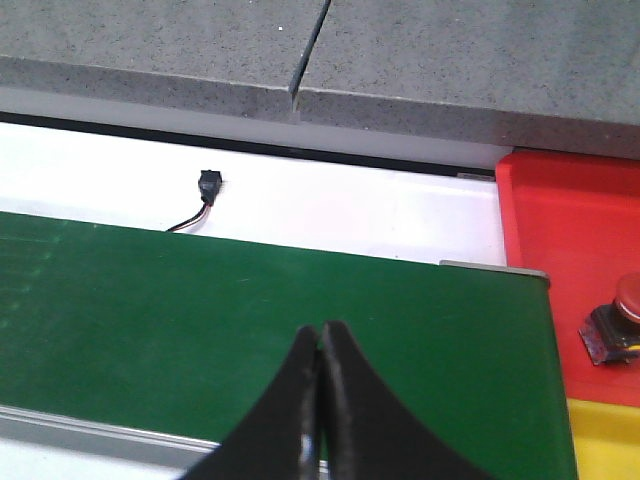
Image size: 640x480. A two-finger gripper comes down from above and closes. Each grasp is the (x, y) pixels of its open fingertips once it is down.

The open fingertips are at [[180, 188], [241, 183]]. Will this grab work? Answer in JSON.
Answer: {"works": true}

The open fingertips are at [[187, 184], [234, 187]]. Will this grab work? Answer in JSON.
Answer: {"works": true}

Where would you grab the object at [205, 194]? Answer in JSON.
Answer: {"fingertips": [[189, 180], [229, 195]]}

